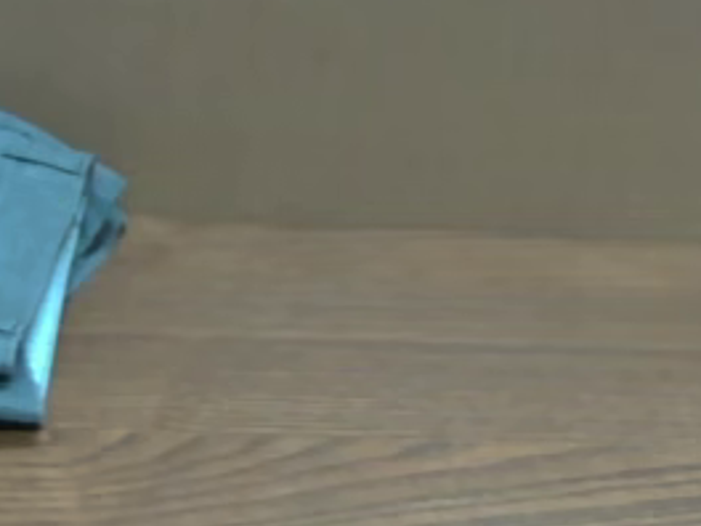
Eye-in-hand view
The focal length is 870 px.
depth of the spot at pixel (213, 256)
(A) 22.0 inches (B) 11.3 inches (C) 42.8 inches (D) 5.8 inches
A
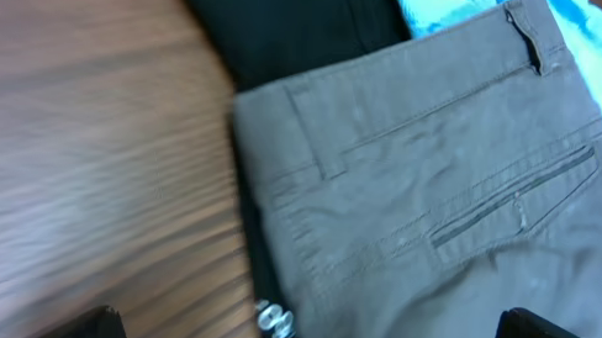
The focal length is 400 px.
depth of the spot at pixel (96, 32)
(A) 1.3 inches (B) 2.3 inches (C) 7.1 inches (D) 4.1 inches
C
